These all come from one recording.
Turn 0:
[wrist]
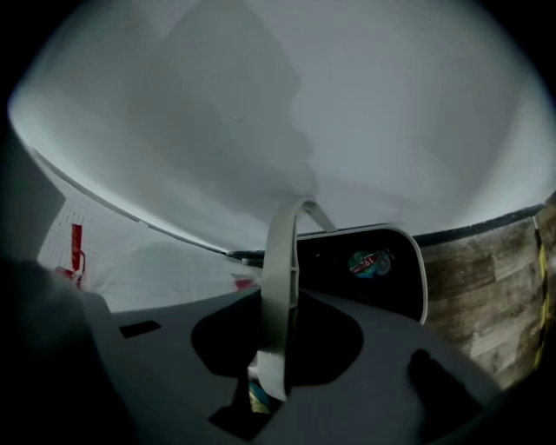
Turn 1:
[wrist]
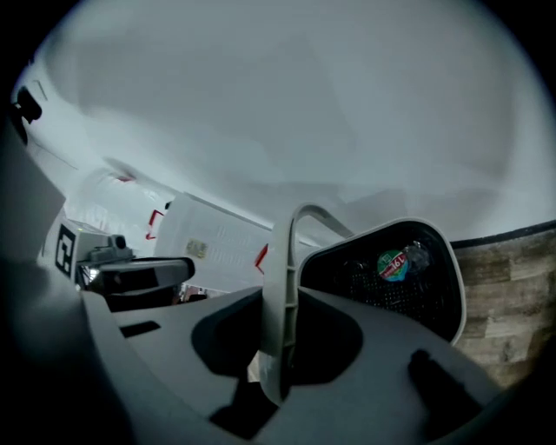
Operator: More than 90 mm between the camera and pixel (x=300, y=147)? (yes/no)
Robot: yes
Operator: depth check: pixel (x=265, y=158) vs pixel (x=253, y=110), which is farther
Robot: pixel (x=265, y=158)
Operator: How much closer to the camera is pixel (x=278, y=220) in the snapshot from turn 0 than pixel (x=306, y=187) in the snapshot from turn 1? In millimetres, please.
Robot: 135
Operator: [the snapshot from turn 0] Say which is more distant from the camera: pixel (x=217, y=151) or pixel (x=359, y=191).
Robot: pixel (x=359, y=191)
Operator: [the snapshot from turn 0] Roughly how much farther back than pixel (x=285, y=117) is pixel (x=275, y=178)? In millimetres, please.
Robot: 44
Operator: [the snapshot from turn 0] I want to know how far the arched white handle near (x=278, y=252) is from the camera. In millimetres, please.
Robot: 87
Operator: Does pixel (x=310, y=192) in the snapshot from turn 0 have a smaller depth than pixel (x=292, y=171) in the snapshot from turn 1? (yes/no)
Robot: yes
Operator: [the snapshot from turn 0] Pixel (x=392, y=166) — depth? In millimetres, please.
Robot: 72
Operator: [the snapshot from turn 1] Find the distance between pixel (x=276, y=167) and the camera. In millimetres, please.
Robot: 201
